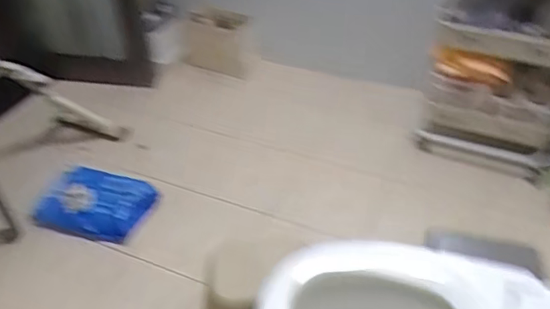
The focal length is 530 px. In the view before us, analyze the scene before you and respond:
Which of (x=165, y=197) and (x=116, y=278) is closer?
(x=116, y=278)

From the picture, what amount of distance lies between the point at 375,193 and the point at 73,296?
3.261 ft

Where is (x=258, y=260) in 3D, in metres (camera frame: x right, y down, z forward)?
(-0.048, 0.312, 1.546)

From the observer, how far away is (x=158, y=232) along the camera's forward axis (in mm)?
1713

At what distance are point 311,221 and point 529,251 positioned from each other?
695 millimetres

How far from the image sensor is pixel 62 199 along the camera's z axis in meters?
1.759

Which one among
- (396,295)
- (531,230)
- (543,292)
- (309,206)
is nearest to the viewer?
(543,292)

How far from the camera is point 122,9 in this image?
2172 mm

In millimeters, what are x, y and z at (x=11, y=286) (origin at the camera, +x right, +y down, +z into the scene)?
(-779, 392, 1552)

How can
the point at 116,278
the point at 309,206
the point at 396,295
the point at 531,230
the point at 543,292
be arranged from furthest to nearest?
the point at 309,206
the point at 116,278
the point at 531,230
the point at 396,295
the point at 543,292

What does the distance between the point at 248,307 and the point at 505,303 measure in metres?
0.540

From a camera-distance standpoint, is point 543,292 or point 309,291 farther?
point 309,291

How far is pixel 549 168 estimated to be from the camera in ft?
5.427

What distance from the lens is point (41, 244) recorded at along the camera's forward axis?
1.677m

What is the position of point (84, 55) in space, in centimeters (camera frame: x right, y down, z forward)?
(-93.0, -48.4, 255.7)

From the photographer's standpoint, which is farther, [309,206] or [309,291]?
[309,206]

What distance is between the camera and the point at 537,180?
1717 millimetres

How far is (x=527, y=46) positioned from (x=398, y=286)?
0.921 meters

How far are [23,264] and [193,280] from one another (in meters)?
0.528

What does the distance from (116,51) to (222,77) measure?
19.86 inches

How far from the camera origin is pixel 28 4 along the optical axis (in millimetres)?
2485

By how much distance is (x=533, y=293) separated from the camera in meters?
0.922

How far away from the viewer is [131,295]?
157.1 cm
